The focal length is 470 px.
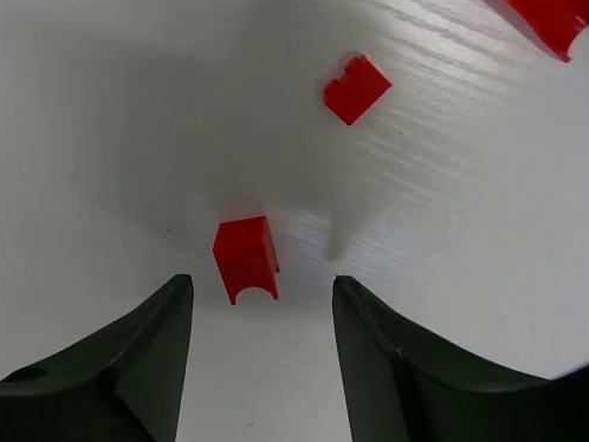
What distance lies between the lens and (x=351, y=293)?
0.405 ft

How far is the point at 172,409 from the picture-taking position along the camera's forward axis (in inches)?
4.50

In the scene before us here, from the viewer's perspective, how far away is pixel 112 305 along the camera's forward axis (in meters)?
0.170

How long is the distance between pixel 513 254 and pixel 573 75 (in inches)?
2.32

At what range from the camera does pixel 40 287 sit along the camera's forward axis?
0.166 m

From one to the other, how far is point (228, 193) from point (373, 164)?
0.149 ft

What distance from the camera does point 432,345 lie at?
8.9 centimetres

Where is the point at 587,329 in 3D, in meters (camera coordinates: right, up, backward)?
(0.107, -0.040, -0.175)

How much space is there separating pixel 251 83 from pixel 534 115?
0.080 meters

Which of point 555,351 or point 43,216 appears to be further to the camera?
point 555,351

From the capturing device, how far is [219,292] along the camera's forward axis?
16.7 centimetres

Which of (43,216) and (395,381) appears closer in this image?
(395,381)

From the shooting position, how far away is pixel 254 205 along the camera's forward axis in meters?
0.148

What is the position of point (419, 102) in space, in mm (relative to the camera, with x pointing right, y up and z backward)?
(35, 33, -132)

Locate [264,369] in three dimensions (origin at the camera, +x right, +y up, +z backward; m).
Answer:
(-0.012, -0.059, -0.186)

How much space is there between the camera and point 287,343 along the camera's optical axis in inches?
7.06

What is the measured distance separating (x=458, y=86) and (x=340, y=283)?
2.54 inches

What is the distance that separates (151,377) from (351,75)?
8.9cm

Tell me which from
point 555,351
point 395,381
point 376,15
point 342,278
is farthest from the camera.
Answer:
point 555,351

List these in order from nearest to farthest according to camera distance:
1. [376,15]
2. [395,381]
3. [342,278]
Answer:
[395,381], [376,15], [342,278]

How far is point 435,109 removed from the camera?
13.3 cm

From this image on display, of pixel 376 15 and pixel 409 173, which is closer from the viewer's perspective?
pixel 376 15

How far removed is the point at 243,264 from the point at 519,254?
0.092 metres
